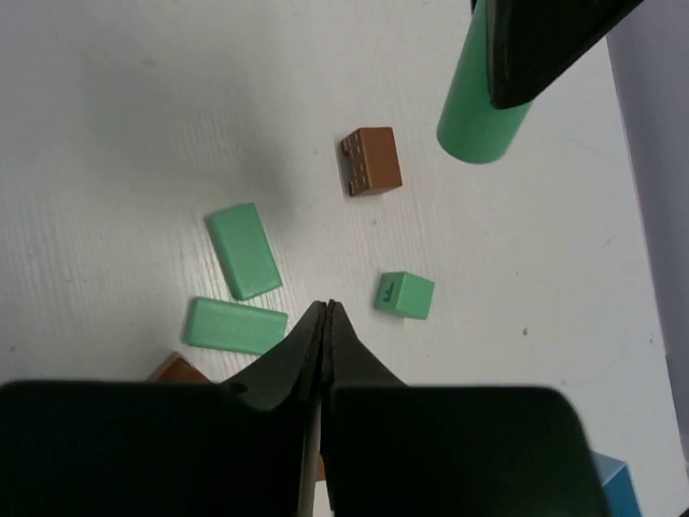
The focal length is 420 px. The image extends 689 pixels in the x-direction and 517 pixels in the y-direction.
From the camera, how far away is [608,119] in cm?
47.1

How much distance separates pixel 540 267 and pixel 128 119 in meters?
0.37

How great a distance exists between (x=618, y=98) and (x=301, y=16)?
1.343 feet

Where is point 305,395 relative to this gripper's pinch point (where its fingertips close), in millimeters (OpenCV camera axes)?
(-1, 7, -74)

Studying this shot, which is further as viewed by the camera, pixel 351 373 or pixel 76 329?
pixel 76 329

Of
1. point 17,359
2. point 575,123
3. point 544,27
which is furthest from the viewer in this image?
point 575,123

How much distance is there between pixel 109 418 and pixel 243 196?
0.877 feet

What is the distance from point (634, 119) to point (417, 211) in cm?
36.2

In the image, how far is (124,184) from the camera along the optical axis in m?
0.26

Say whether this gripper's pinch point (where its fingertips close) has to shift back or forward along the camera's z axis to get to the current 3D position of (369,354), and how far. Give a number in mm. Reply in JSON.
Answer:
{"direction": "back", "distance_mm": 52}

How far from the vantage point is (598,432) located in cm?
43.3

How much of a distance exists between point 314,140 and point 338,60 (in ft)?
0.23

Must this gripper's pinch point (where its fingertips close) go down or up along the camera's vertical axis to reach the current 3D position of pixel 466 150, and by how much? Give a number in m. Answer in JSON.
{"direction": "up", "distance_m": 0.060}

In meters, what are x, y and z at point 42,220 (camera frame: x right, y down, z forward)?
(-0.172, -0.025, 0.237)

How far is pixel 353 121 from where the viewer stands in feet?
1.08

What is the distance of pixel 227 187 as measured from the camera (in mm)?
284

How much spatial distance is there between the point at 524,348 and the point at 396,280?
6.64 inches

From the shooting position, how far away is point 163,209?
0.27 meters

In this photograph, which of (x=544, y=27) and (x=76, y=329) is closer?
(x=544, y=27)

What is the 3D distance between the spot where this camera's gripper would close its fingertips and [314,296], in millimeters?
158

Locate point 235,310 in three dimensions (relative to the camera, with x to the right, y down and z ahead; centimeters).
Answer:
(-6.9, 2.9, 26.7)

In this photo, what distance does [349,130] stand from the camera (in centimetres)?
32.7

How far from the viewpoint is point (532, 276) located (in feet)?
1.33

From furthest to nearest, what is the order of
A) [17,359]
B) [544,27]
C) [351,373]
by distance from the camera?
1. [17,359]
2. [544,27]
3. [351,373]

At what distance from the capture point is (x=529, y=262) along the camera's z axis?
403mm

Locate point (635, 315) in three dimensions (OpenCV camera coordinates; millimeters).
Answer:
(330, 57, 473)

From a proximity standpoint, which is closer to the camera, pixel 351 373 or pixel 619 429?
pixel 351 373
